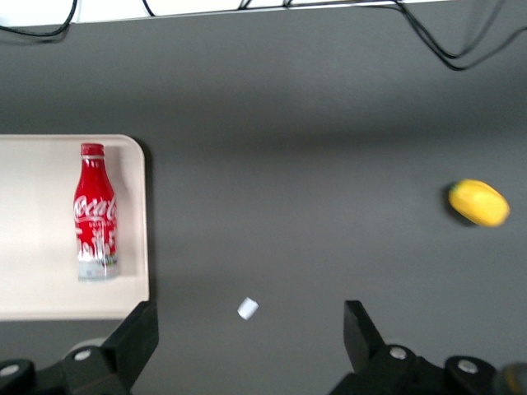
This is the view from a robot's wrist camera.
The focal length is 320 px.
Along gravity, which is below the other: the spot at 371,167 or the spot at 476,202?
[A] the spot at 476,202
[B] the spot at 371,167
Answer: B
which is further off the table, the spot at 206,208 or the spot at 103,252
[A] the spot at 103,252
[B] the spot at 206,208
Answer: A
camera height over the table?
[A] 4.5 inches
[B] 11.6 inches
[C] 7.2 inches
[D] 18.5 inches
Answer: D
